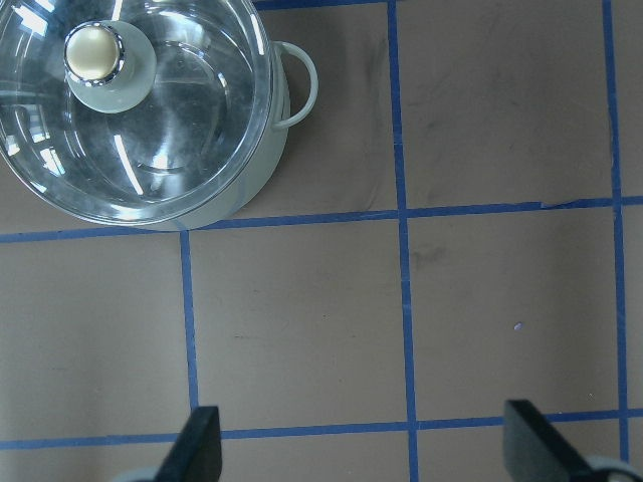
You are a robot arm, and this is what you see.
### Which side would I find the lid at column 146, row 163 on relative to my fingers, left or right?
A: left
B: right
A

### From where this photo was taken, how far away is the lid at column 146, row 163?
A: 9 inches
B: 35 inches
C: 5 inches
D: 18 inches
D

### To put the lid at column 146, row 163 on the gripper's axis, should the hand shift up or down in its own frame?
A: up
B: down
A

